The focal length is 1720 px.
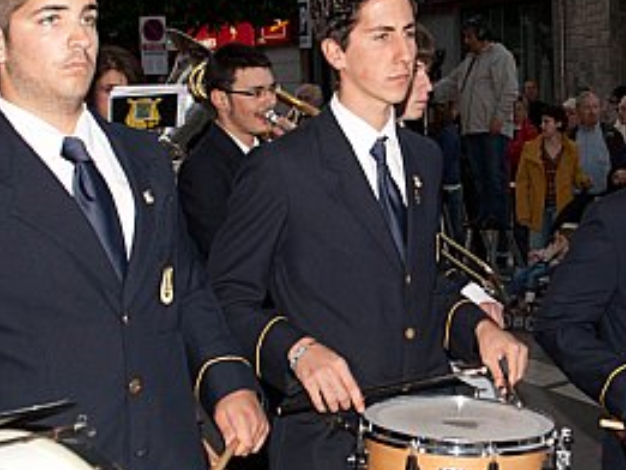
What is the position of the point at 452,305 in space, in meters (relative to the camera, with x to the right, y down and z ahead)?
(0.41, 0.21, 5.05)

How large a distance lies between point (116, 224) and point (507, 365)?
49.8 inches

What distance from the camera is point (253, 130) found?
774 cm

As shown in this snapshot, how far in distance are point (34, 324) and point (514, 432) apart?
1.28m

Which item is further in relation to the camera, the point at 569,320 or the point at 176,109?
the point at 176,109

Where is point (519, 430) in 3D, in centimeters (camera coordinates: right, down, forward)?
(54, 51, 448)

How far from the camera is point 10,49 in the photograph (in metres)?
4.07

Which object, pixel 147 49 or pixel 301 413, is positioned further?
pixel 147 49

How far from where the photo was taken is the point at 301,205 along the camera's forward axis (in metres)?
4.85

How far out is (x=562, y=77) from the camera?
26.2 meters

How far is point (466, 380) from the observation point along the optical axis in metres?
4.96

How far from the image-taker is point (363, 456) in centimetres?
454

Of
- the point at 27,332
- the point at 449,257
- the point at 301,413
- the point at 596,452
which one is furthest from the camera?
the point at 596,452

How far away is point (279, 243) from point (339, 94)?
474 millimetres

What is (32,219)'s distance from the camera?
401cm

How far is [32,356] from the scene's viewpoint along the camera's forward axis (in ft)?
13.1

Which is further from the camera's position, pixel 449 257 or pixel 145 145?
pixel 449 257

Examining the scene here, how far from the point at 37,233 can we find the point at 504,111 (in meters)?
15.9

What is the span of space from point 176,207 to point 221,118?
3.51 m

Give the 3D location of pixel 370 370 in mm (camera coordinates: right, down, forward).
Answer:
(162, 381, 4837)

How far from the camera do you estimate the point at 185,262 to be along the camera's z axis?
14.5 feet

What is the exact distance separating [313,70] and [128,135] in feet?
110

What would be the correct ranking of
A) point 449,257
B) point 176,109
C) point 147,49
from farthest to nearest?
1. point 147,49
2. point 176,109
3. point 449,257
